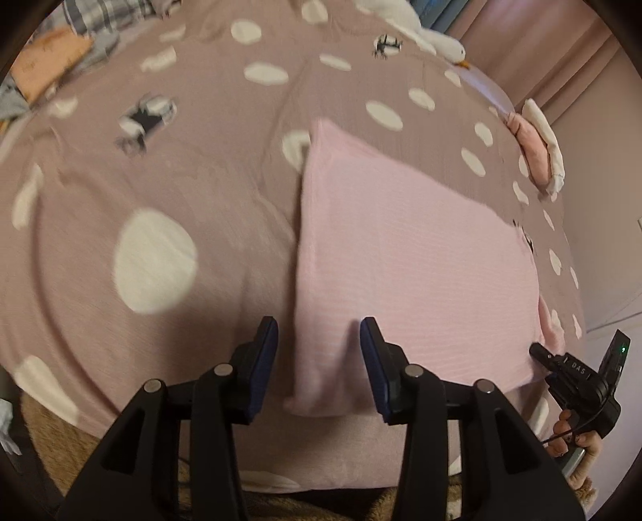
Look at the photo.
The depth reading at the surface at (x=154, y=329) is 12.0 centimeters.
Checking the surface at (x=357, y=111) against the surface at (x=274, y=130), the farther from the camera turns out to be the surface at (x=357, y=111).
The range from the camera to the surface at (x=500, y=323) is 20.8 centimeters.
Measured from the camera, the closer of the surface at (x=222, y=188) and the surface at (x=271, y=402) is the surface at (x=271, y=402).
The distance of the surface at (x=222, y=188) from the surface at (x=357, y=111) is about 23.7 centimeters.
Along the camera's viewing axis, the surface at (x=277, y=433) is 12.2 centimeters out.
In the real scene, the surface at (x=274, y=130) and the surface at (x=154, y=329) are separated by 21.2 centimeters, point to point.
